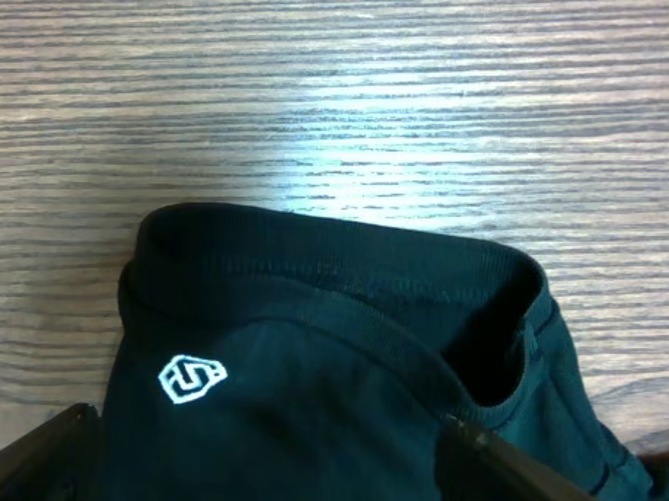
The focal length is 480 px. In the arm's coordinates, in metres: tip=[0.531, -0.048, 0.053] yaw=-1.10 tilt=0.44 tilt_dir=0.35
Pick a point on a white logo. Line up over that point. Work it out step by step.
White logo: pixel (191, 373)
Going straight down, the gripper lands at: (260, 369)
Gap right in the picture ≈ -0.021 m
Gap up in the picture ≈ -0.001 m
Picture right, in the arm's axes = (cos(yaw), sin(yaw)) = (cos(-1.10), sin(-1.10)) = (0.454, -0.891)
Picture up, in the arm's axes = (-sin(yaw), cos(yaw)) = (0.891, 0.454)
Move = gap right * picture right + gap up * picture up = -0.021 * (0.454, -0.891) + (-0.001) * (0.891, 0.454) = (-0.010, 0.018) m
Target = tip + move = (0.531, -0.048) + (-0.010, 0.018) = (0.521, -0.030) m
Length of the move = sqrt((-0.010)^2 + 0.018^2) = 0.021 m
Lined up before the move (within 0.02 m)? 0.021 >= 0.02, so no
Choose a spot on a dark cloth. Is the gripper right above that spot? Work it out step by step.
Dark cloth: pixel (376, 328)
Going straight down, the gripper lands at: (260, 369)
Gap right in the picture ≈ 0.036 m
Gap up in the picture ≈ 0.013 m
Picture right, in the arm's axes = (cos(yaw), sin(yaw)) = (cos(-1.10), sin(-1.10)) = (0.454, -0.891)
Picture up, in the arm's axes = (-sin(yaw), cos(yaw)) = (0.891, 0.454)
Move = gap right * picture right + gap up * picture up = 0.036 * (0.454, -0.891) + 0.013 * (0.891, 0.454) = (0.028, -0.026) m
Target = tip + move = (0.531, -0.048) + (0.028, -0.026) = (0.559, -0.074) m
Length of the move = sqrt(0.028^2 + (-0.026)^2) = 0.038 m
Lined up (within 0.02 m)? 0.038 >= 0.02, so no
